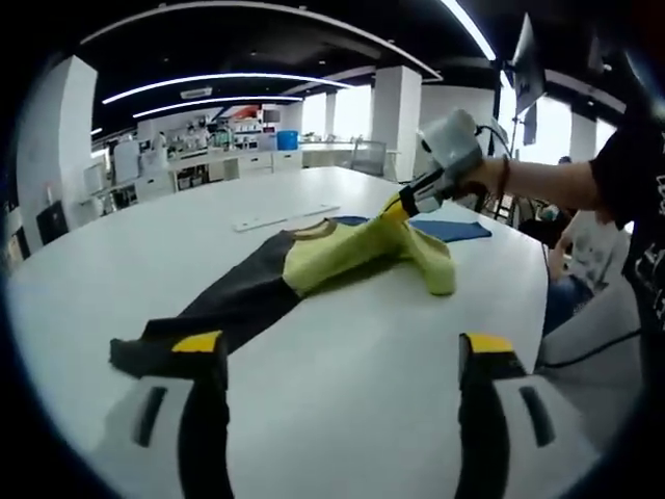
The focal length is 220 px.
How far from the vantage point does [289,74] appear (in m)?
4.23

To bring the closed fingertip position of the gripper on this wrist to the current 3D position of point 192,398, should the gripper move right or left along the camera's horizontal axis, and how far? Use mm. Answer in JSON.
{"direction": "left", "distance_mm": 51}

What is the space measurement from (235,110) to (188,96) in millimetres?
1759

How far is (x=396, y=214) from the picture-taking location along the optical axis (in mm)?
323

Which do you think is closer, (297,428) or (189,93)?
(297,428)

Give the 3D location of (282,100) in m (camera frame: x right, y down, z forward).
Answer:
(-2.019, -4.959, 6.235)

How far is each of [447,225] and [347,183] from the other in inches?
18.71

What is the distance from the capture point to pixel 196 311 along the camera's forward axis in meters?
0.24

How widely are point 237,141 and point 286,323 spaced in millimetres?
5890

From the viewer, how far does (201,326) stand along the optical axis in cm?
22.1

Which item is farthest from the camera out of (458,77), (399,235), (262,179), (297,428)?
(458,77)

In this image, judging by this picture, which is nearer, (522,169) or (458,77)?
(522,169)

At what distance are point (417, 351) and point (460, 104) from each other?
5683 mm

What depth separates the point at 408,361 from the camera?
21.0 centimetres

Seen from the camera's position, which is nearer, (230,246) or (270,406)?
(270,406)

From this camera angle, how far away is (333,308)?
28.2cm

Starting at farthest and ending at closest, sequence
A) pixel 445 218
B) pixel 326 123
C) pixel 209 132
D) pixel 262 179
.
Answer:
pixel 326 123 → pixel 209 132 → pixel 262 179 → pixel 445 218

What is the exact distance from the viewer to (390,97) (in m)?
3.90

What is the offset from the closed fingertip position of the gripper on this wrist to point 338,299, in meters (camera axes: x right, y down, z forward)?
(0.000, 0.027, 0.172)

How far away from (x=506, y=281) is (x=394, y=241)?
252 millimetres

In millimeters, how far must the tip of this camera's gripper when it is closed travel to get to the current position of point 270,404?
123

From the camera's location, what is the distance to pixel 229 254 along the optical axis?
0.38m

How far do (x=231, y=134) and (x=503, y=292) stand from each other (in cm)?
612.9

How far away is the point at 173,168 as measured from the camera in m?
1.69

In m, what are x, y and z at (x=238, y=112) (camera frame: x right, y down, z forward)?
(-3.252, -4.170, 5.538)

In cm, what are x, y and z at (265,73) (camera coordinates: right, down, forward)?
(-180.6, -410.2, 387.1)

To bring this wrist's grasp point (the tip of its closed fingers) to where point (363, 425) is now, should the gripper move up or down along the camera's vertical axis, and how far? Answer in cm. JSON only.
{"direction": "down", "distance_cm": 11.2}
